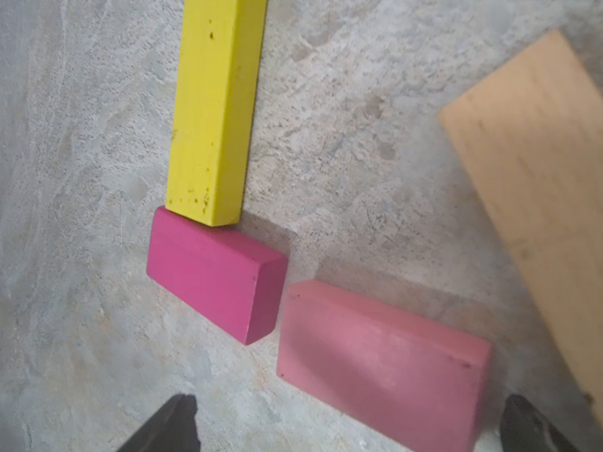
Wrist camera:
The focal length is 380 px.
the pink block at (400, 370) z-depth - 9.9 centimeters.
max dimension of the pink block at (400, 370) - 6.1 centimeters.
